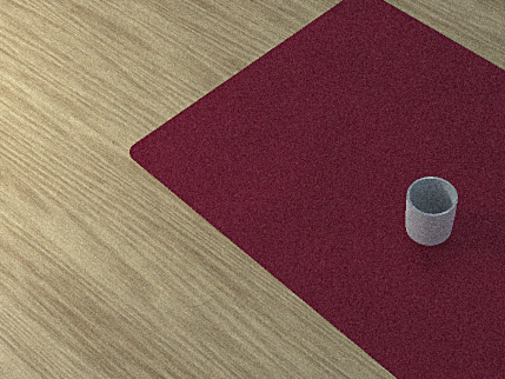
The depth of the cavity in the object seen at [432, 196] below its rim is 4 centimetres.
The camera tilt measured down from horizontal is 50 deg.
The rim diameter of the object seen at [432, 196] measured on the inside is 4 centimetres.
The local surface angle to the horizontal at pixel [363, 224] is 0 deg.
